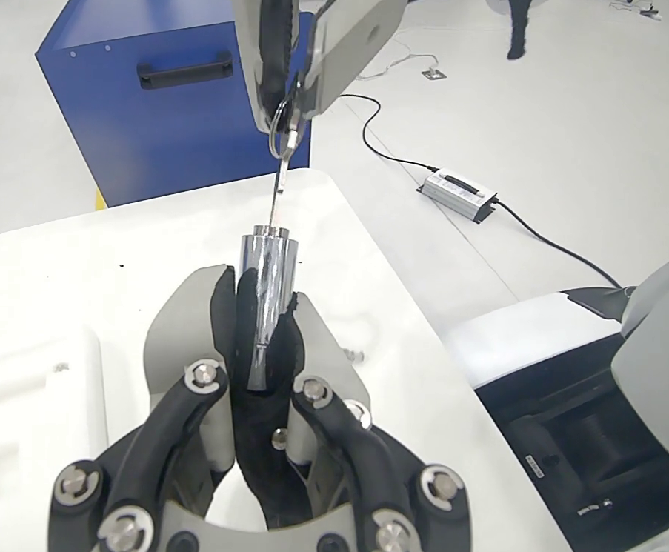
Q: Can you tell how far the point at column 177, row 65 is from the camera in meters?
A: ~0.51 m
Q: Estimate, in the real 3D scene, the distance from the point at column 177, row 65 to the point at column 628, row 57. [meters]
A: ~3.55 m
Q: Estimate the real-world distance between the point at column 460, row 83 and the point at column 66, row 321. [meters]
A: ~2.59 m
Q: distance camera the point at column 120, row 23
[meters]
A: ~0.54 m
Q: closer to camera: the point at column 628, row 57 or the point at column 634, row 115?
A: the point at column 634, row 115
